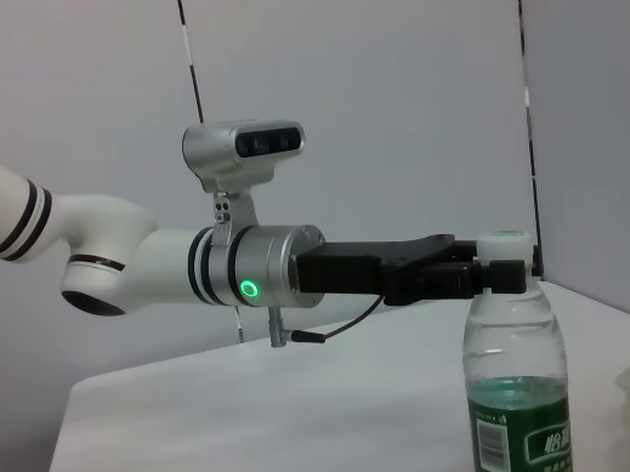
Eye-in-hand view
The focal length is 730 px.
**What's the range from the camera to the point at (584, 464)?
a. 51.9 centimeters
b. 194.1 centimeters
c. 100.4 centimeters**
a. 51.9 centimeters

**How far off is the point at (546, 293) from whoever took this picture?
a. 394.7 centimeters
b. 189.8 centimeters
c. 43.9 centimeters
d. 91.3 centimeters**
d. 91.3 centimeters

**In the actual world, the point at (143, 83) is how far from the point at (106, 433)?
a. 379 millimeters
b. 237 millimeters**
a. 379 millimeters

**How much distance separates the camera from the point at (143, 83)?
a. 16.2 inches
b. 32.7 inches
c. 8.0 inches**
b. 32.7 inches

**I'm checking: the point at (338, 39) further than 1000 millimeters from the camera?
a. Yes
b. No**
b. No

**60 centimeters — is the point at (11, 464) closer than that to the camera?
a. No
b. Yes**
a. No

